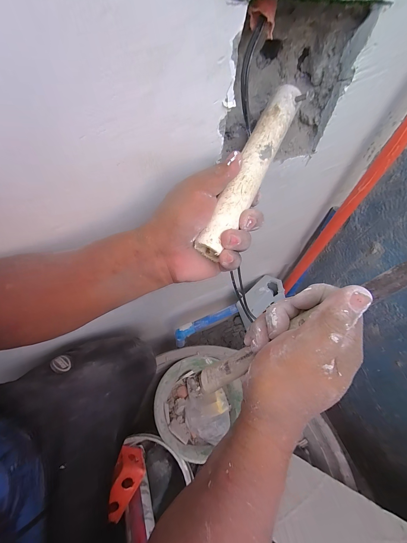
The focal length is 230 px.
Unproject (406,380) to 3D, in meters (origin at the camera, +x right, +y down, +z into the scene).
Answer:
(0.369, 0.199, 0.426)

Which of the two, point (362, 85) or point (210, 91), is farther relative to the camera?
point (362, 85)

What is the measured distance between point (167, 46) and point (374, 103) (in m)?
0.261

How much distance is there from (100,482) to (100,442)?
0.043m

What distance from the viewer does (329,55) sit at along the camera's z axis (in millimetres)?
254

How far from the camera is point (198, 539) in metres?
0.161

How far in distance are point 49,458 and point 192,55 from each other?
0.476m

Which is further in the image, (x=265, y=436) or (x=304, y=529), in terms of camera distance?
(x=304, y=529)

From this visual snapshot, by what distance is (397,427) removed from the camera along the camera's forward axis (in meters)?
0.468

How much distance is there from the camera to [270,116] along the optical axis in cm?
23.4

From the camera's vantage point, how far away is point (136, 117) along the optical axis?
0.630ft

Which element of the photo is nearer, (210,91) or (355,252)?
(210,91)

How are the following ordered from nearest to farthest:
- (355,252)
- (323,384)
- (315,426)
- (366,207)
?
1. (323,384)
2. (366,207)
3. (355,252)
4. (315,426)

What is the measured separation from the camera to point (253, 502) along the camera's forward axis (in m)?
0.152

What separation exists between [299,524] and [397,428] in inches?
10.31

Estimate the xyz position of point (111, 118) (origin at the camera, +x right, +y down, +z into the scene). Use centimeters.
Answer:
(-7.3, -12.2, 18.7)

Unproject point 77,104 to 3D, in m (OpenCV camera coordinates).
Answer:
(-0.093, -0.124, 0.173)

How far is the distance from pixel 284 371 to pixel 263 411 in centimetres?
3.4

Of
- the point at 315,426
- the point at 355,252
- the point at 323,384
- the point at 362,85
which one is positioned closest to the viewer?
the point at 323,384

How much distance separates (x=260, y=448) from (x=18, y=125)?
28.8 centimetres

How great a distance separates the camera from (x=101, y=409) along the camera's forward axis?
1.170ft

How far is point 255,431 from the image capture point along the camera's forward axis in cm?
16.0

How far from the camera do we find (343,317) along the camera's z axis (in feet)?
0.464
